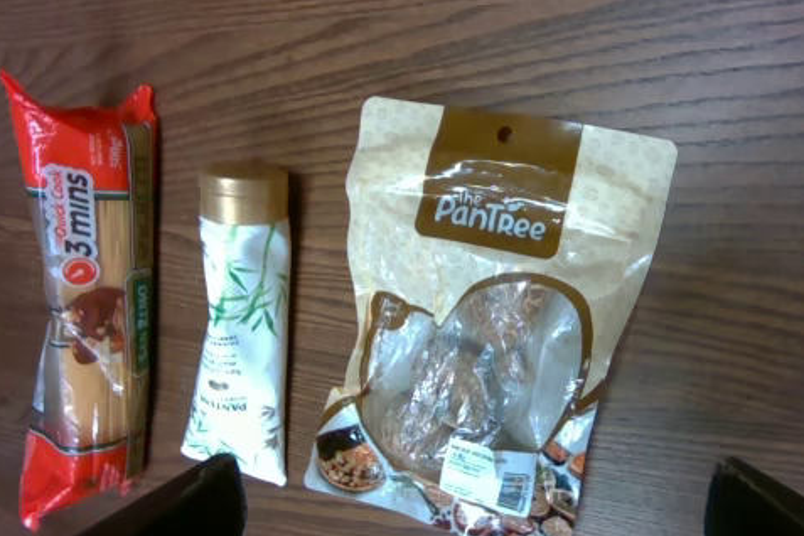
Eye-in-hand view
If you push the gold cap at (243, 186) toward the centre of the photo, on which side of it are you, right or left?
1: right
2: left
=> 2
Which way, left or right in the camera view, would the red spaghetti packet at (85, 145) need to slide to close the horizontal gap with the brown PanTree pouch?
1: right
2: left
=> 1
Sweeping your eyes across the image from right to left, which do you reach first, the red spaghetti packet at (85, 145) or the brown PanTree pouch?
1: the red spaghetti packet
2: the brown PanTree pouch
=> 2
